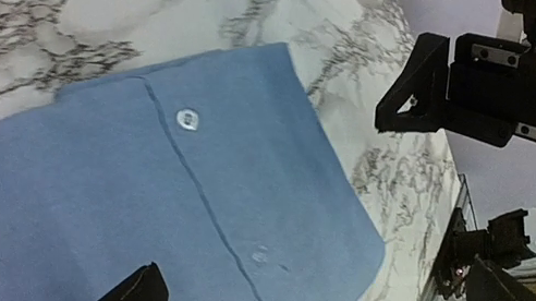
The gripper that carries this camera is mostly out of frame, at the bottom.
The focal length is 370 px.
(1) What's the camera's distance to the button at column 189, row 119?
[A] 37.5 centimeters
[B] 18.7 centimeters
Solution: [B]
(2) How far to the left or right of where the gripper is pointing is the button at column 189, row 119?
[A] left: 6.7 centimeters
[B] right: 6.7 centimeters
Solution: [A]
(3) Would you need to slide right to line up with the light blue shirt at column 195, row 165?
[A] No
[B] Yes
Solution: [A]
(4) Question for the scene: gripper goes 4 centimeters ahead in its facing direction — is the light blue shirt at column 195, row 165 still beyond it?
[A] No
[B] Yes
Solution: [B]
